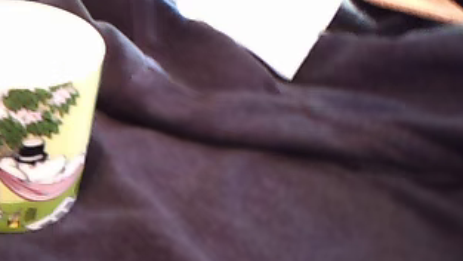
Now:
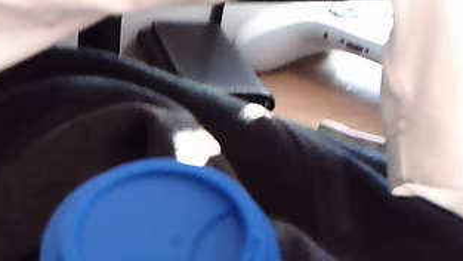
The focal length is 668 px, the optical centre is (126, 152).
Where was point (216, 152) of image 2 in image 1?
out of view
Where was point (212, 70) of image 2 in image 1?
out of view
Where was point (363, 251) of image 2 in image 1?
[161, 50]
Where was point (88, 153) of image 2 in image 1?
out of view
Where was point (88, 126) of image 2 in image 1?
out of view
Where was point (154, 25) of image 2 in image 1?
out of view
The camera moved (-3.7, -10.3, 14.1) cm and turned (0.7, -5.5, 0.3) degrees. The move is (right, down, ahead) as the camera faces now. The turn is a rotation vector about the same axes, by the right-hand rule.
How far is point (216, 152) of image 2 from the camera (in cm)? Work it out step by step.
Same point in image 1: out of view, so can't triangulate
Depth ≈ 28.7 cm
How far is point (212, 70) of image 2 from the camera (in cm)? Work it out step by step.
Same point in image 1: out of view, so can't triangulate
Depth ≈ 41.1 cm
